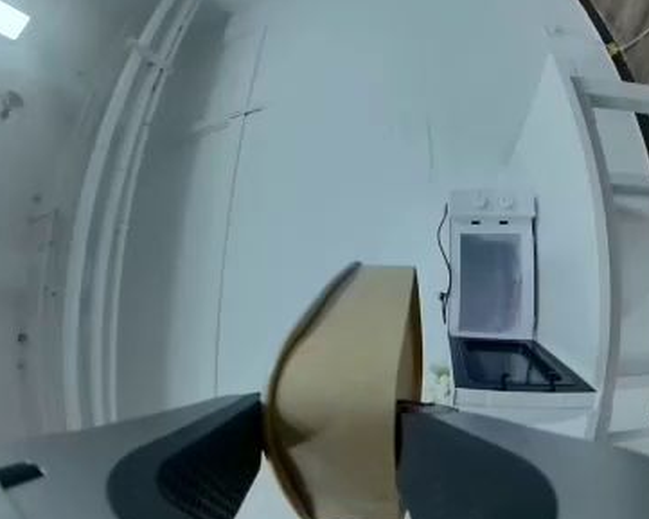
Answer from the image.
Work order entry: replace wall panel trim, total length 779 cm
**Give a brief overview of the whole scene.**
A gripper with dark-padded fingers holds a curved tan object in front of a mostly white room. To the right is a small white oven-like appliance with its door open, and white pipes or trim run up the left side.

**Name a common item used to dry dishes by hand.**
A tea towel

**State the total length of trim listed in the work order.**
The work order lists a total trim length of 779 cm.

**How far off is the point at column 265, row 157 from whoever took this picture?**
164 cm

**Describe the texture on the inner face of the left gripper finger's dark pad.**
The dark pad has a fine, grid-like textured patch near its lower edge.

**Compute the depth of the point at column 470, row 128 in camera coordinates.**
113 cm

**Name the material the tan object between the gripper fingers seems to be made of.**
Cardboard or thick paper

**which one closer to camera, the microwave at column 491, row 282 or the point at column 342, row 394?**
The point at column 342, row 394

